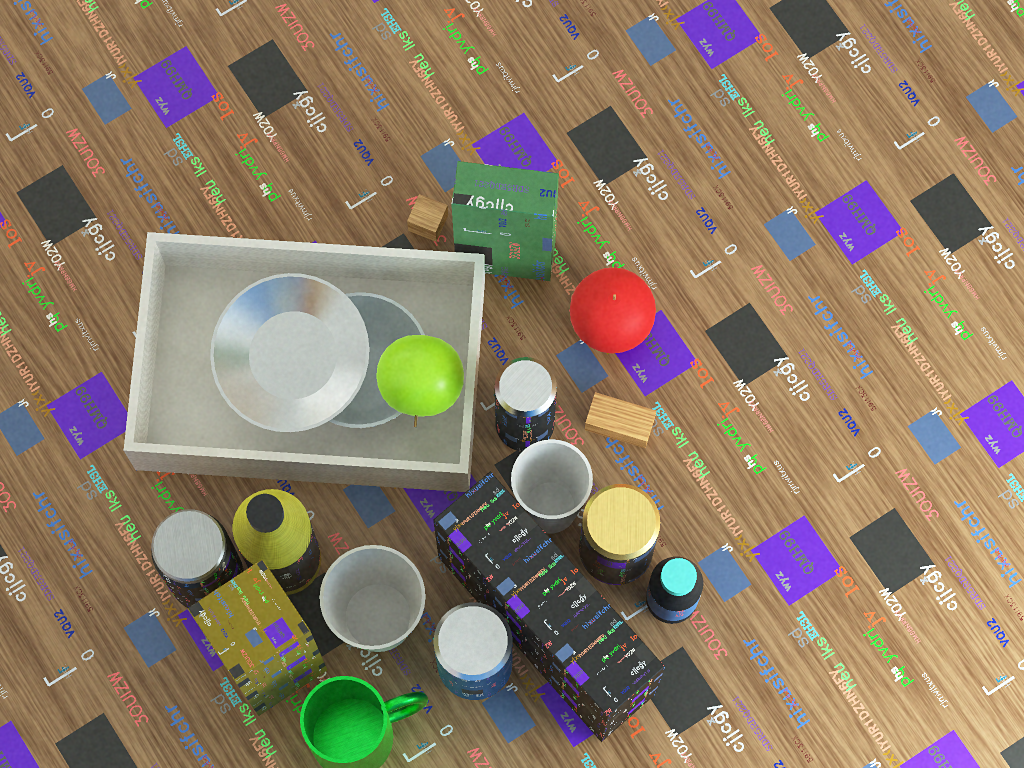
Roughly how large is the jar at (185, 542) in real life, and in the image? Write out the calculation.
Real size ≈ 7.3 cm
Edges: (168, 516), (216, 588)
Size in pixels = sqrt((216 - 168)^2 + (588 - 516)^2) = 87 px
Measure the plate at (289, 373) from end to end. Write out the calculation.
Real size ≈ 14.0 cm
Edges: (289, 273), (289, 431)
Size in pixels = 431 - 273 = 158 px
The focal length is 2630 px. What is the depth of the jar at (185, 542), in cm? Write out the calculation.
Distance from the camera = focal length * real size / size in pixels = 2630 * 7.3 / 87 = 220.7 cm
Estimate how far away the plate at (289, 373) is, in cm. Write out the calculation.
Distance from the camera = focal length * real size / size in pixels = 2630 * 14.0 / 158 = 233.0 cm
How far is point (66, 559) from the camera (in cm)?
233.7
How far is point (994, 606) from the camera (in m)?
2.326
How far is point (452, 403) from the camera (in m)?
2.284
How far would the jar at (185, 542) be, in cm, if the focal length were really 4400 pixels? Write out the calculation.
Distance from the camera = focal length * real size / size in pixels = 4400 * 7.3 / 87 = 369.2 cm
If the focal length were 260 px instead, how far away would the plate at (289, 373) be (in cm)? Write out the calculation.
Distance from the camera = focal length * real size / size in pixels = 260 * 14.0 / 158 = 23.0 cm
